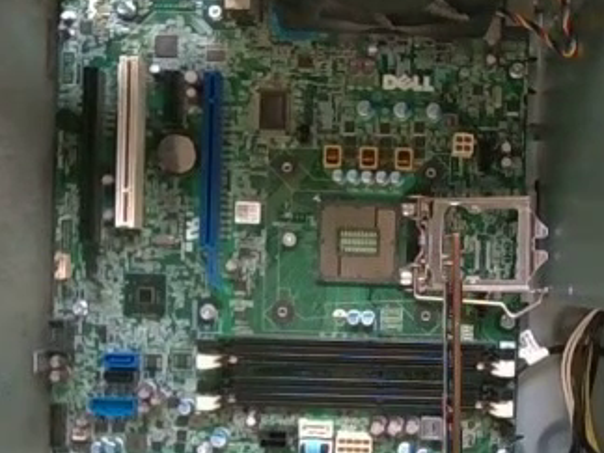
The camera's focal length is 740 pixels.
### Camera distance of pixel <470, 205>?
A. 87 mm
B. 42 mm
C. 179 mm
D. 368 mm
D. 368 mm

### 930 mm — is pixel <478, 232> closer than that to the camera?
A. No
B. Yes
B. Yes

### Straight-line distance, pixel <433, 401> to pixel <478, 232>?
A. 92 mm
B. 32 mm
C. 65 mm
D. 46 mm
A. 92 mm

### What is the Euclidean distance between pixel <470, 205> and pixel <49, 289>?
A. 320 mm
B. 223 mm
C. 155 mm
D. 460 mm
B. 223 mm

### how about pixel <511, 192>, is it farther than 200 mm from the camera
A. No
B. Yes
B. Yes

